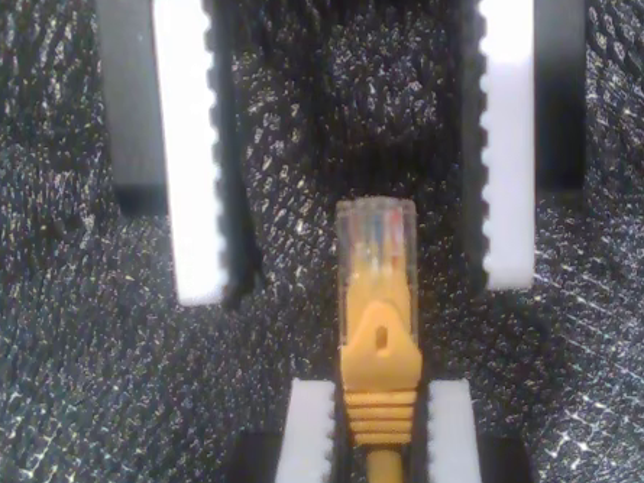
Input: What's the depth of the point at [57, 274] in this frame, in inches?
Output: 16.6 in
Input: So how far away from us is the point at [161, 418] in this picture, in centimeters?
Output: 40.4 cm
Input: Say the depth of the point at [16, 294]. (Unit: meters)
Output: 0.426 m
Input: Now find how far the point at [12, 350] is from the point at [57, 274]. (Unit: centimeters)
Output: 4.1 cm
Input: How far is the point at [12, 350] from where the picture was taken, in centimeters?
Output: 42.5 cm
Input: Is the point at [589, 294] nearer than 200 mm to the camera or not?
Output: Nope
